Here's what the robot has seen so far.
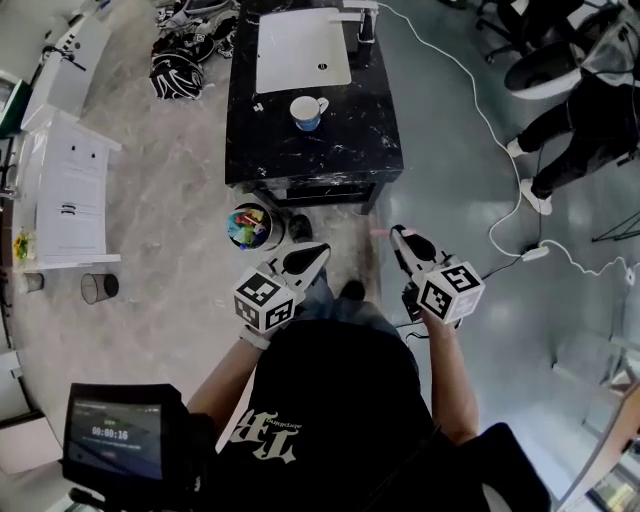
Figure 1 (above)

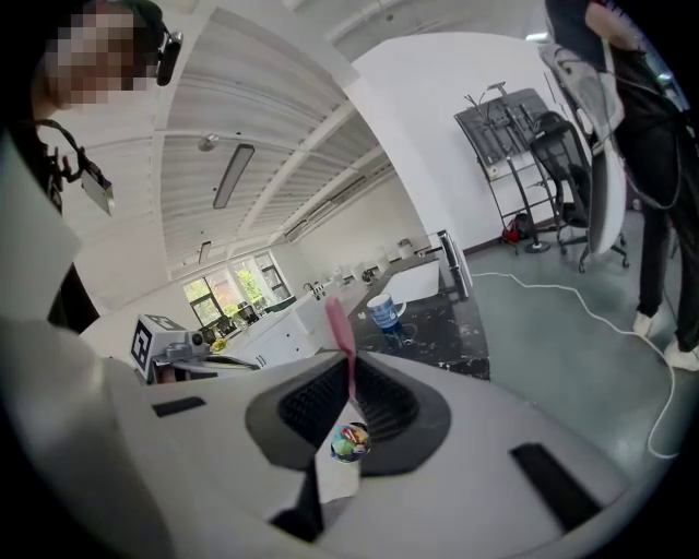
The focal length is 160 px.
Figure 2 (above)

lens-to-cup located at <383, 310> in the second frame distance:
0.45 m
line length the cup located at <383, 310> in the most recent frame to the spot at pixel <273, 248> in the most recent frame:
6.04 m
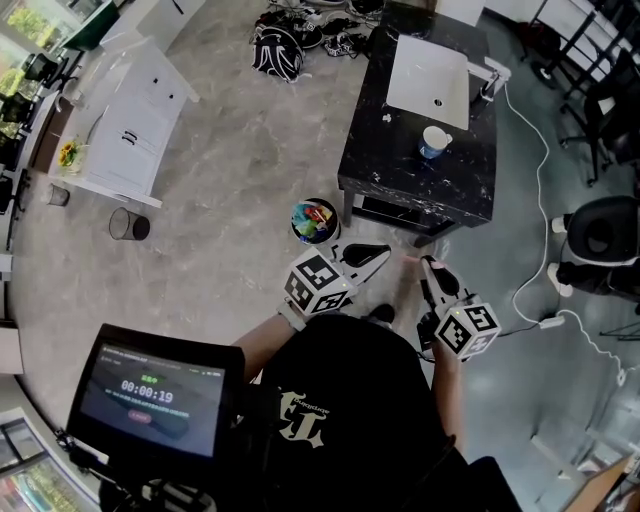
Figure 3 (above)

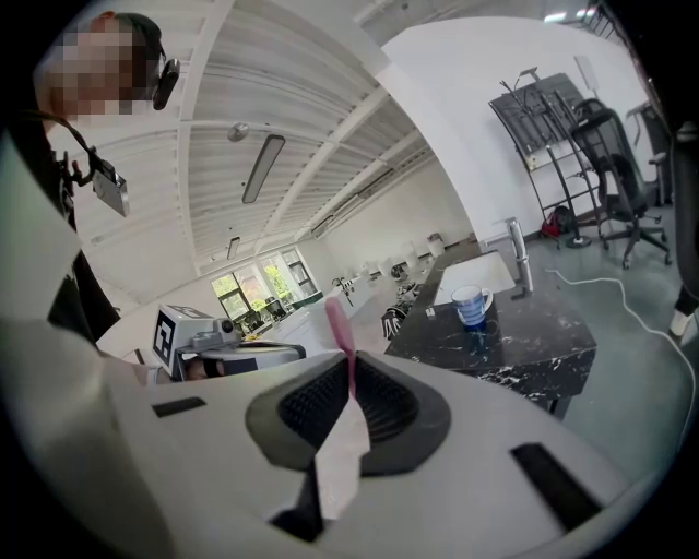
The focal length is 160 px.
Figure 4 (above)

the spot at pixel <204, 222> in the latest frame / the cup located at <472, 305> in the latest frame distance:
3.55 m
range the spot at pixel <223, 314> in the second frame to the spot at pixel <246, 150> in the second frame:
4.92 m
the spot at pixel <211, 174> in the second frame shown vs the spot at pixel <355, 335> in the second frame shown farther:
The spot at pixel <211, 174> in the second frame shown
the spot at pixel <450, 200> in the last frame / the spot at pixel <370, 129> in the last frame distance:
3.07 m
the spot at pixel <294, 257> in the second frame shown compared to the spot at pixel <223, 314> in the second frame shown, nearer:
The spot at pixel <223, 314> in the second frame shown
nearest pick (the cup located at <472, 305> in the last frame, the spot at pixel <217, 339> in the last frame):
The spot at pixel <217, 339> in the last frame
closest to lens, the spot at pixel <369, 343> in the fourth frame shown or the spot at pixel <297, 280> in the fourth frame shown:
The spot at pixel <369, 343> in the fourth frame shown
